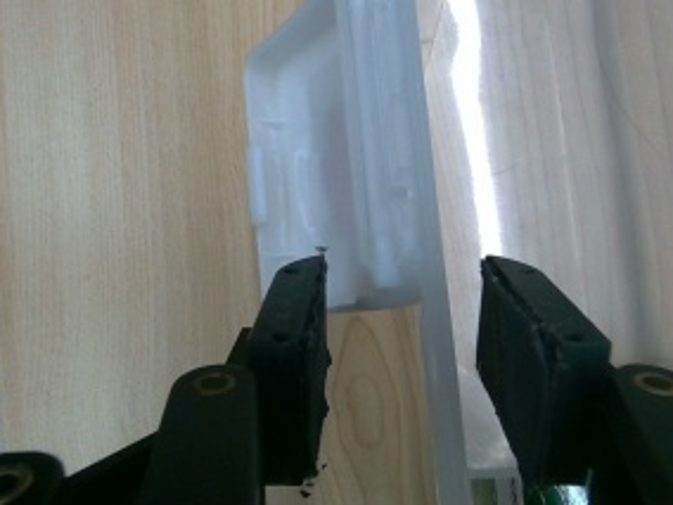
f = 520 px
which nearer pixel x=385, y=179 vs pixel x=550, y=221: Pixel x=385, y=179
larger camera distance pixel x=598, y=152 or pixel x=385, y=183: Pixel x=598, y=152
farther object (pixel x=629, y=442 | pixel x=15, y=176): Pixel x=15, y=176
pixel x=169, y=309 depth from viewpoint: 18.6 centimetres
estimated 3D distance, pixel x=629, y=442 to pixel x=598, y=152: 14.4 centimetres
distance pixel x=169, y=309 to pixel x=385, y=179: 12.4 centimetres
